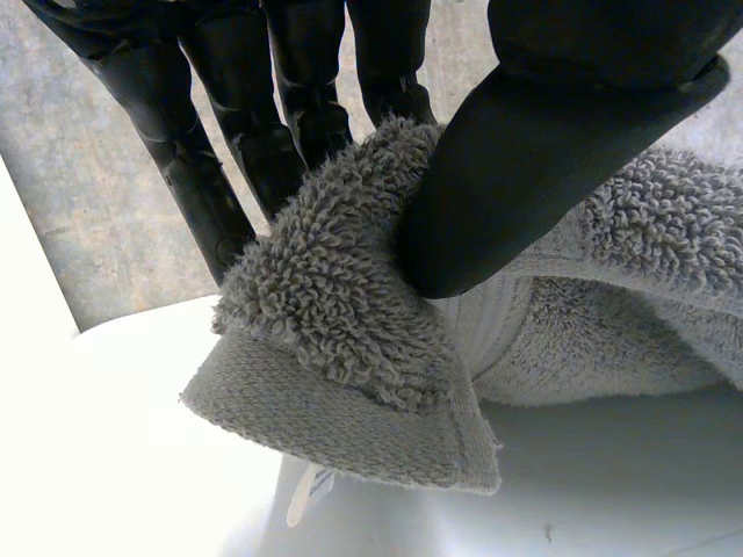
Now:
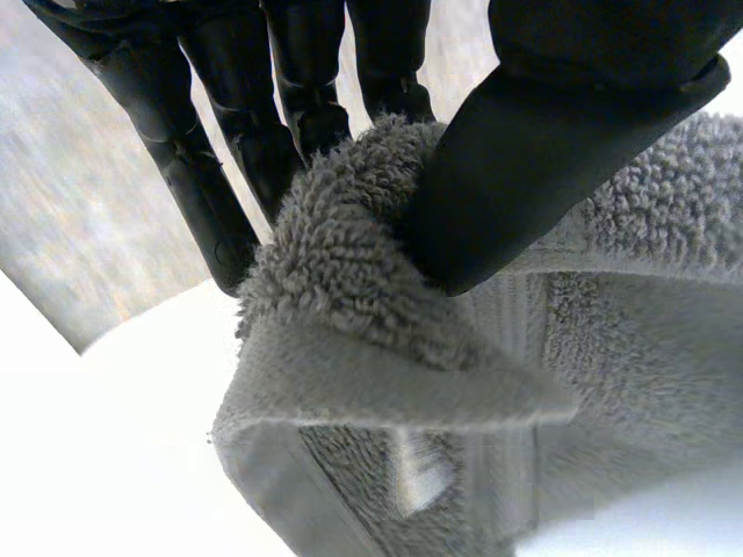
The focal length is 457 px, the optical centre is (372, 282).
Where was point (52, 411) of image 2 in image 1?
[26, 380]
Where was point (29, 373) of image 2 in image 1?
[18, 333]
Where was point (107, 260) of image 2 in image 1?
[136, 239]
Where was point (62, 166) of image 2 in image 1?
[119, 134]
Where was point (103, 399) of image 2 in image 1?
[82, 380]
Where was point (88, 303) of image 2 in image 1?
[105, 279]
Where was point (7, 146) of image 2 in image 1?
[74, 103]
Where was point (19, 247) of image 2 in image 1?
[54, 205]
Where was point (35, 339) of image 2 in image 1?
[38, 301]
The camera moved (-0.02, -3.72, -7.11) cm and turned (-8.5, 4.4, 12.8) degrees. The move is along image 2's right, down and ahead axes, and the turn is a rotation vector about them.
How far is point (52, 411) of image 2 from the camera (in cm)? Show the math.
In image 1: (26, 380)
Lens distortion: small
Without the rotation = (26, 380) rotated by (8.5, -4.4, -12.8) degrees = (5, 395)
Shift in x = 5 - 52 = -47 px
Pixels from centre = 5 - 372 = -367 px
Depth = (focal length * move right - pixels from centre * move ahead) / shift = (457 * (-0.02) - (-367) * (-7.11)) / (-47) = (-9.14 - 2609.37) / (-47) = -2618.51 / (-47) = 55.7 cm
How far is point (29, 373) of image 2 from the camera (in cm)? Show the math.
In image 1: (18, 333)
Lens distortion: small
Without the rotation = (18, 333) rotated by (8.5, -4.4, -12.8) degrees = (-20, 351)
Shift in x = -20 - 29 = -49 px
Pixels from centre = -20 - 372 = -392 px
Depth = (focal length * move right - pixels from centre * move ahead) / shift = (457 * (-0.02) - (-392) * (-7.11)) / (-49) = (-9.14 - 2787.12) / (-49) = -2796.26 / (-49) = 57.1 cm
